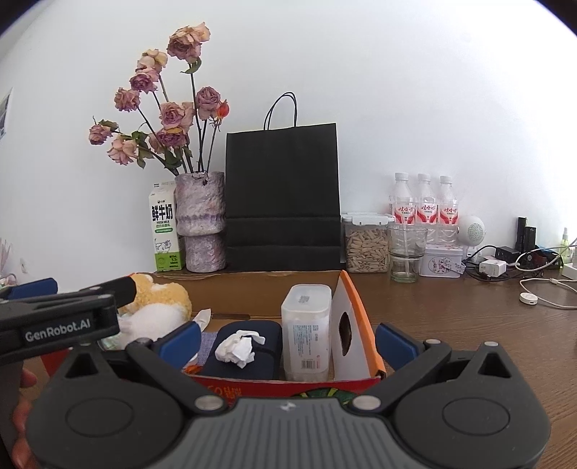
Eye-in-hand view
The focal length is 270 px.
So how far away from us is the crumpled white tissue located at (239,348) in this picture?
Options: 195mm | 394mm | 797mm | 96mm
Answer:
195mm
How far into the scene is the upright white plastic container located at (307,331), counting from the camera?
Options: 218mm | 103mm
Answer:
218mm
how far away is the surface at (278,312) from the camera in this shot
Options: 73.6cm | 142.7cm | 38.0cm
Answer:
38.0cm
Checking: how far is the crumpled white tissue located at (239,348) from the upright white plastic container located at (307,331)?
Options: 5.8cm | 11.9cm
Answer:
5.8cm
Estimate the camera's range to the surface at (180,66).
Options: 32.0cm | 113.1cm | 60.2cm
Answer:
60.2cm
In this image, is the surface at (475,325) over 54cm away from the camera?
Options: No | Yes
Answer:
No
